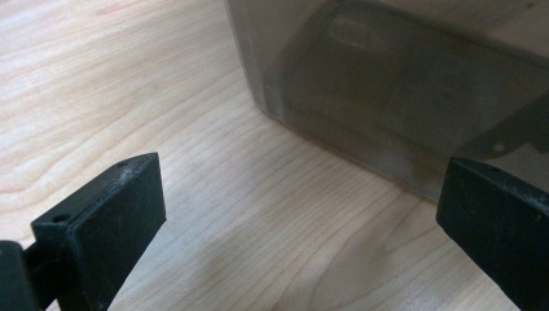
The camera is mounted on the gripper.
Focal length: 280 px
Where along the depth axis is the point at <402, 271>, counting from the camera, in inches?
approximately 4.6 inches
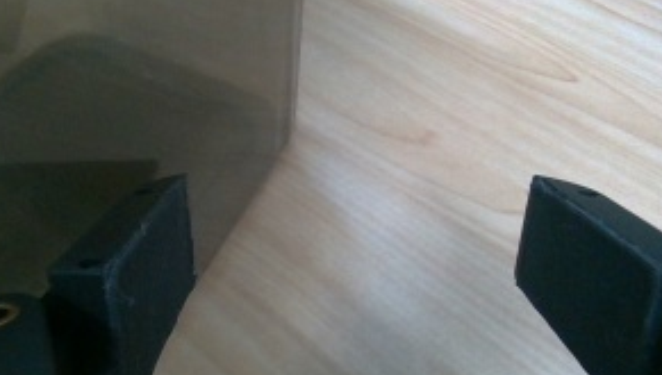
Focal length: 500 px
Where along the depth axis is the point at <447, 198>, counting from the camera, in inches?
approximately 6.5 inches
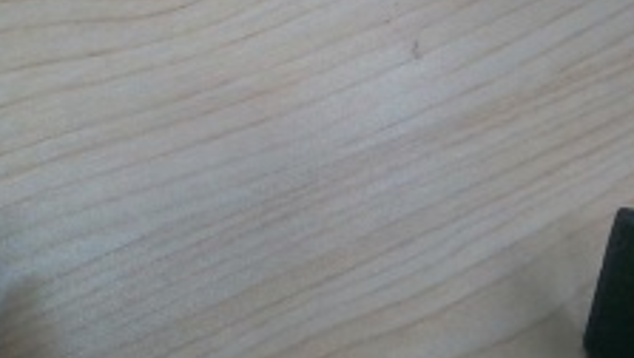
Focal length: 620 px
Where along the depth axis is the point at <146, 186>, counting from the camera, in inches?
approximately 4.1 inches
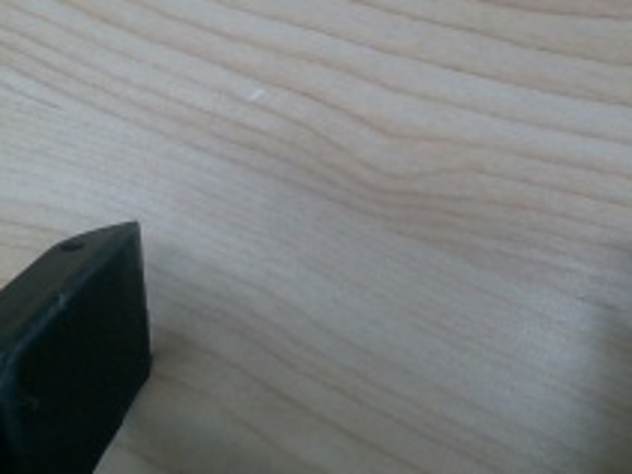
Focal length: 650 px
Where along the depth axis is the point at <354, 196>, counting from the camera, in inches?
approximately 4.6 inches
